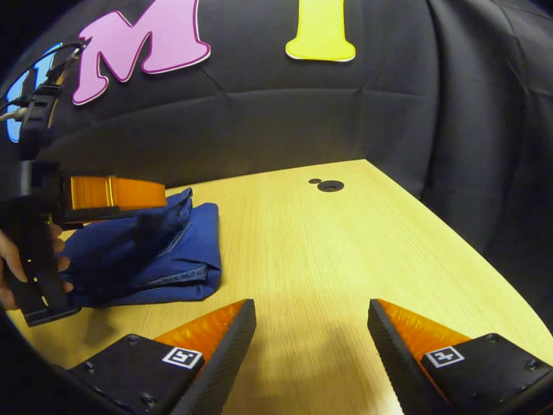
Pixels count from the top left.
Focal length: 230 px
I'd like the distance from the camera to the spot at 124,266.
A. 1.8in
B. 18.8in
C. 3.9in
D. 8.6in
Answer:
D.
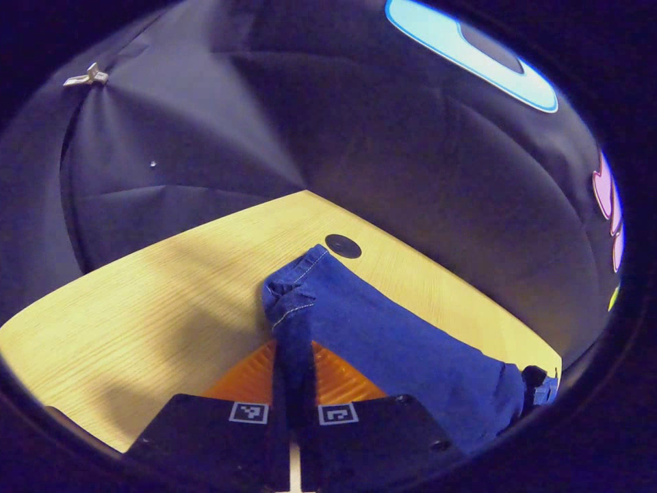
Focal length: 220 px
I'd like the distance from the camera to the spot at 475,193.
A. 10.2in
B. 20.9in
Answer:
A.
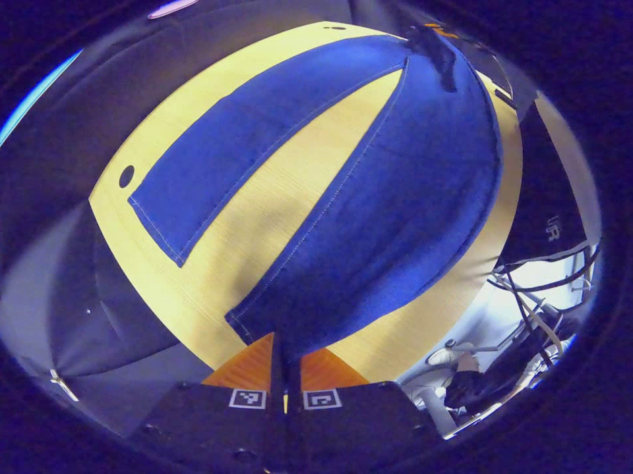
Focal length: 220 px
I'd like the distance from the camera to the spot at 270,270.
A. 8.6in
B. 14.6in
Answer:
A.
